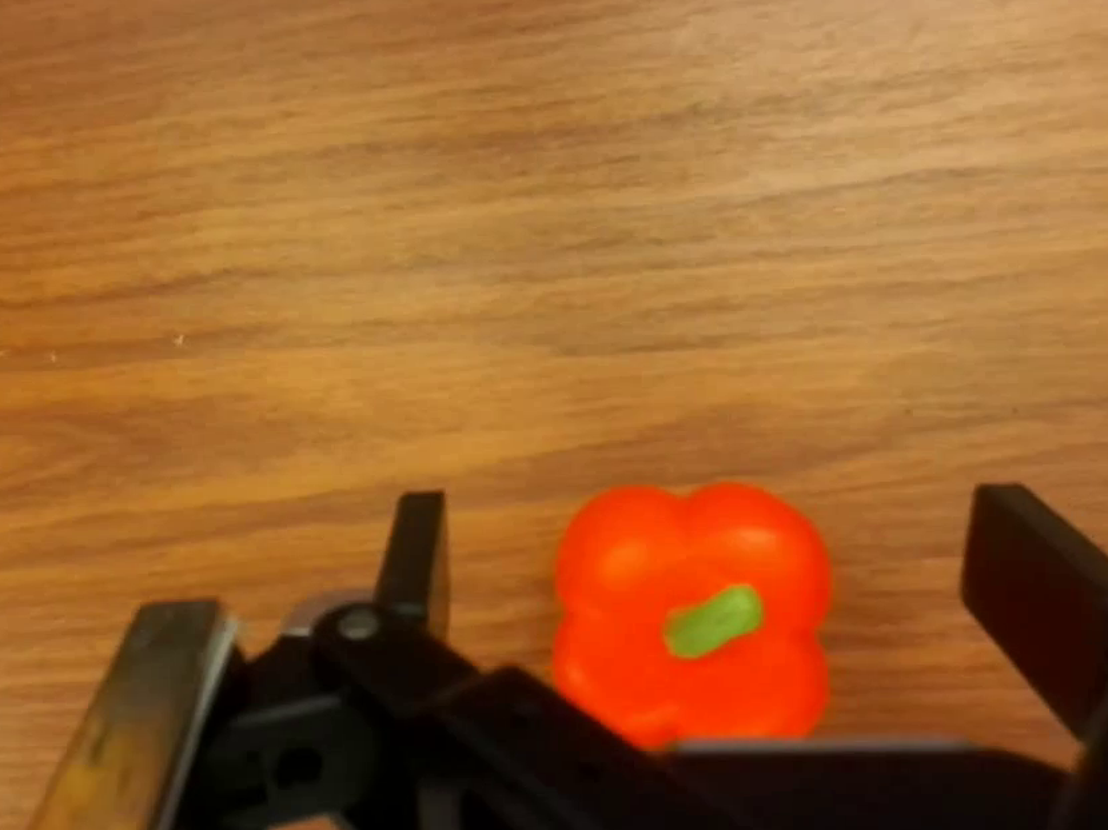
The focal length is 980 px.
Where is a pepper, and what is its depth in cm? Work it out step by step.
Location: (693, 594)
Edge pixels: (561, 615), (825, 615)
Span in the image = 825 - 561 = 264 px
Actual span ~ 4.9 cm
Distance from the camera = focal length * actual span / span in the image = 980 * 4.9 / 264 = 18.2 cm
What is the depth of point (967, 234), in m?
0.206
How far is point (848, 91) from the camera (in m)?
0.211
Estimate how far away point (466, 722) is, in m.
0.090
